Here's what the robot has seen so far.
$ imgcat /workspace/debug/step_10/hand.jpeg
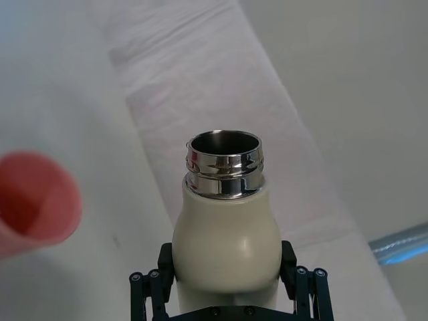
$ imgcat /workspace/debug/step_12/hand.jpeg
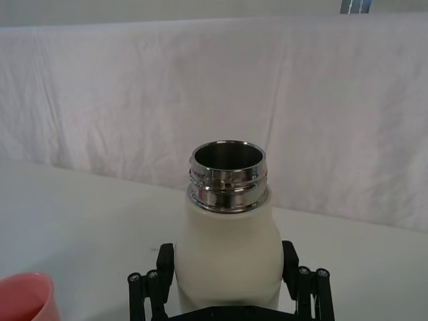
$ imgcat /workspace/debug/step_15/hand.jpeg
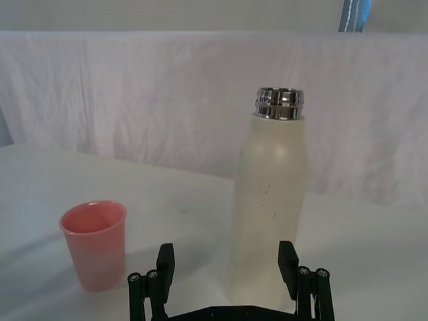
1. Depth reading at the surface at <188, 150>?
approximately 68 centimetres
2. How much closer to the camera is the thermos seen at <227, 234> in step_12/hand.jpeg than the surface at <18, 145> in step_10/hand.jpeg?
14 centimetres
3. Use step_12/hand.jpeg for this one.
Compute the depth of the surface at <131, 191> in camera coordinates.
approximately 53 centimetres
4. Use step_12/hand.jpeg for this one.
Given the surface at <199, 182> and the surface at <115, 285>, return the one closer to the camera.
the surface at <199, 182>
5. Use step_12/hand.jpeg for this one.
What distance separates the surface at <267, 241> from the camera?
approximately 15 centimetres
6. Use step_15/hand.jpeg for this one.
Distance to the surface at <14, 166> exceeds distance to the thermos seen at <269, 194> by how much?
approximately 40 centimetres
